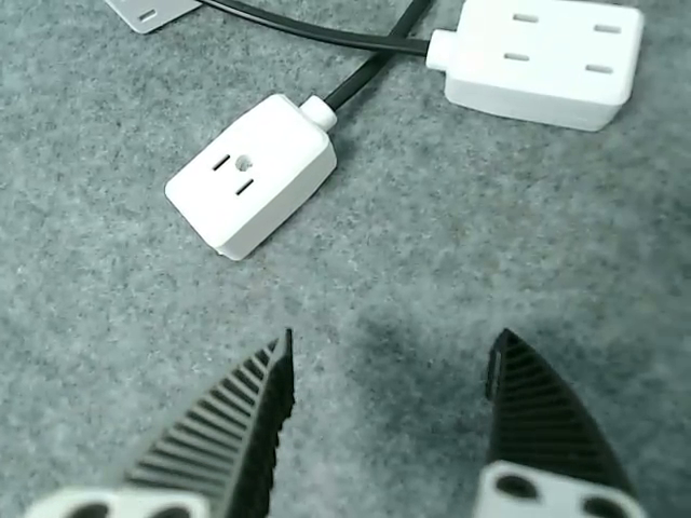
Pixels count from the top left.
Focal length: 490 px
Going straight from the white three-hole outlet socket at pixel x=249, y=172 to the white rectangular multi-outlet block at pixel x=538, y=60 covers nine centimetres.
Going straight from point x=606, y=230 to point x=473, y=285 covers four centimetres.
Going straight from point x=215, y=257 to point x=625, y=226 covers thirteen centimetres.
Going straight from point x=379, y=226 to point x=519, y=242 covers four centimetres.
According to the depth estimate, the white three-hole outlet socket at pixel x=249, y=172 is fifteen centimetres from the camera.
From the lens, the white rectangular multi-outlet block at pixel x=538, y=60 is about fourteen centimetres away.
